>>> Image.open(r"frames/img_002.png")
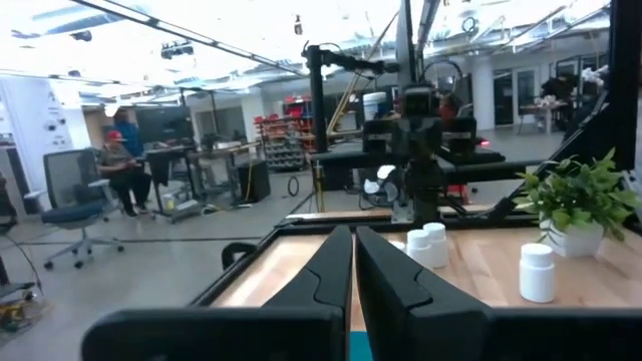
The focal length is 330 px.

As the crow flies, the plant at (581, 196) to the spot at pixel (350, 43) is 4.4 metres.
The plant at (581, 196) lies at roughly 0.5 metres from the camera.
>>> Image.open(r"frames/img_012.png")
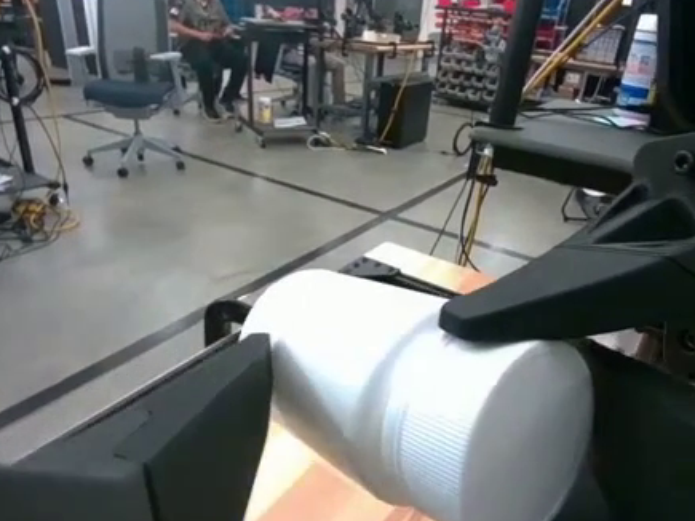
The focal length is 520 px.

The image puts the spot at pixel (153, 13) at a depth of 3.0 metres.
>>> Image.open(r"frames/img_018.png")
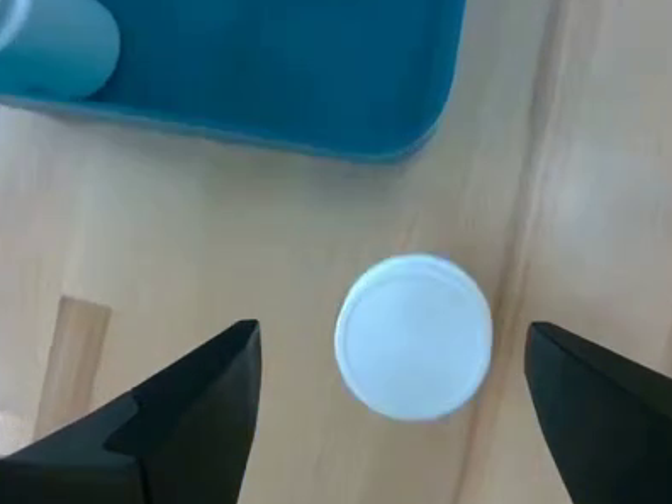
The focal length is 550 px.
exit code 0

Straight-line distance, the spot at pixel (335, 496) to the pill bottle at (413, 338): 0.1 metres.
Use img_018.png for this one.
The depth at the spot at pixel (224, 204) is 0.2 metres.
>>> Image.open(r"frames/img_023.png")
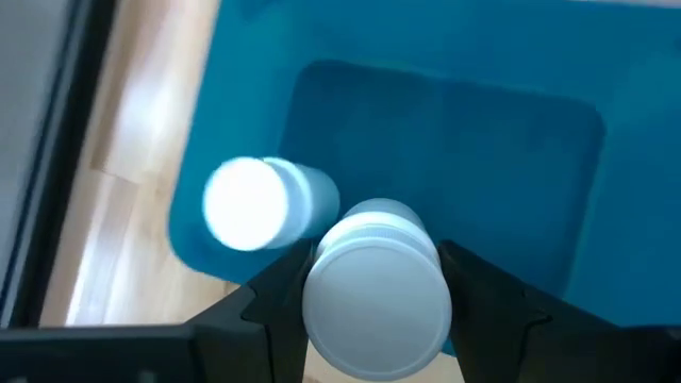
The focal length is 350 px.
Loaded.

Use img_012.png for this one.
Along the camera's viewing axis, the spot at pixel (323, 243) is 2.6 metres out.
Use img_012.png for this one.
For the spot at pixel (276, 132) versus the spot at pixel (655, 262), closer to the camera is the spot at pixel (655, 262).
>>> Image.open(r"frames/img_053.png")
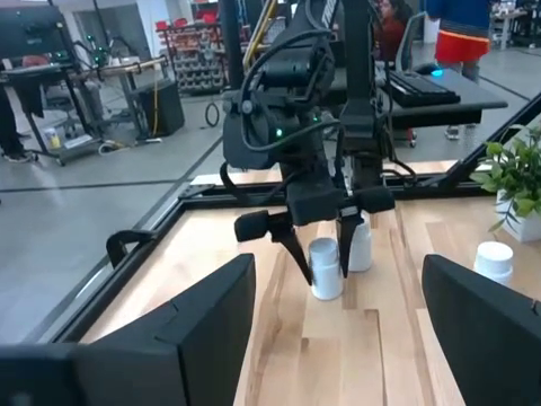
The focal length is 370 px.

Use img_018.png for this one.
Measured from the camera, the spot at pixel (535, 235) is 0.2 metres away.
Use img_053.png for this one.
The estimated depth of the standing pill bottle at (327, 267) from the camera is 0.4 metres.
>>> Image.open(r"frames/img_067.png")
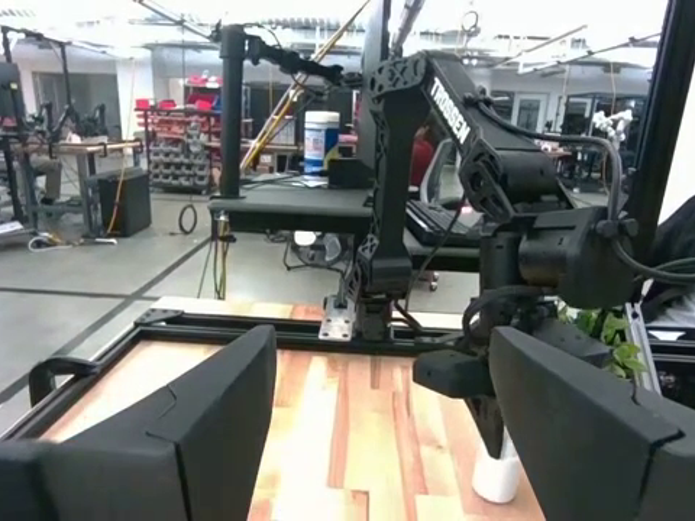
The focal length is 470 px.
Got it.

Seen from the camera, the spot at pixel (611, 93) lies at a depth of 4.3 metres.
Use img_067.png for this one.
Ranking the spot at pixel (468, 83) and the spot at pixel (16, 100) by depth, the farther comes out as the spot at pixel (16, 100).
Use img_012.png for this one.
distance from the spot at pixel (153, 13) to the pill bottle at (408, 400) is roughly 3.5 metres
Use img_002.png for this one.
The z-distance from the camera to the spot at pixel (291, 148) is 4.7 metres.
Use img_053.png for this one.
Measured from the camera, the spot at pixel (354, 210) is 0.4 metres away.
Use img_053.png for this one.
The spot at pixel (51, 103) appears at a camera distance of 3.9 metres.
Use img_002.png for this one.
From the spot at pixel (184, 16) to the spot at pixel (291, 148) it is 2.1 metres.
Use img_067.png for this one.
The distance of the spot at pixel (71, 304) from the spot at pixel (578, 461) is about 3.1 metres.
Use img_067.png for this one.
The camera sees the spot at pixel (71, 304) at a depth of 2.7 metres.
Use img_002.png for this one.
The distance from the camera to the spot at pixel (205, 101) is 4.6 metres.
